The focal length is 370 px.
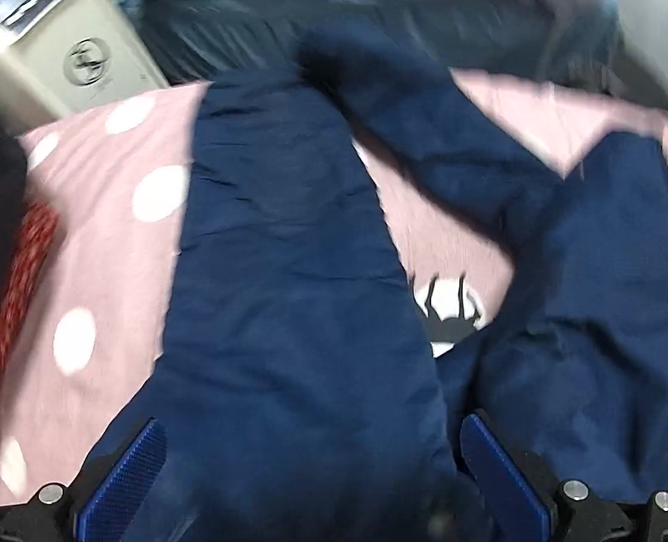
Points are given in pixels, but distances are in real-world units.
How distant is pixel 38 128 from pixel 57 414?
574mm

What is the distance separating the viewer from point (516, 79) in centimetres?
72.7

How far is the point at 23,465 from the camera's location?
28.9 centimetres

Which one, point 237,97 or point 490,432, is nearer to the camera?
point 490,432

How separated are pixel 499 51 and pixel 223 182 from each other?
0.72 meters

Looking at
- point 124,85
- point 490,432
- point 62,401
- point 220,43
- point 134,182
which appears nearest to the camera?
point 490,432

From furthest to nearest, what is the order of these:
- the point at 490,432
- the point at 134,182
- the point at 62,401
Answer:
the point at 134,182 → the point at 62,401 → the point at 490,432

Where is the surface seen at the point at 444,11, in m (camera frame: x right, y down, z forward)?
(0.246, -0.575, 0.632)

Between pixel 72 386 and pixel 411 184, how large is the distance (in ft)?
1.39

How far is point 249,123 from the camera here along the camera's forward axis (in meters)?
0.36

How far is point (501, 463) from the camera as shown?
0.08 m

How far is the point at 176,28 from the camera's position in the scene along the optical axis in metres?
1.05

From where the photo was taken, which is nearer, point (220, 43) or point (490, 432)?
point (490, 432)

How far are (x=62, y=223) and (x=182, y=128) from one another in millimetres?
211

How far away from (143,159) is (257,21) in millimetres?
791

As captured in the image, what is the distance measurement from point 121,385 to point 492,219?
389 millimetres

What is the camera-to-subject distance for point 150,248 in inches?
14.33

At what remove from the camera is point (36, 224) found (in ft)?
1.12

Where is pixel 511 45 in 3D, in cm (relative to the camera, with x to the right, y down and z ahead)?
(39.2, -50.8, 63.1)

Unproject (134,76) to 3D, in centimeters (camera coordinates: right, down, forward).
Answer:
(-60.4, -62.8, 91.2)

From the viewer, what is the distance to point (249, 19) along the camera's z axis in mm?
913

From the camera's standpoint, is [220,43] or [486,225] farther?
[220,43]

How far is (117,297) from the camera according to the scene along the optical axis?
0.35 m
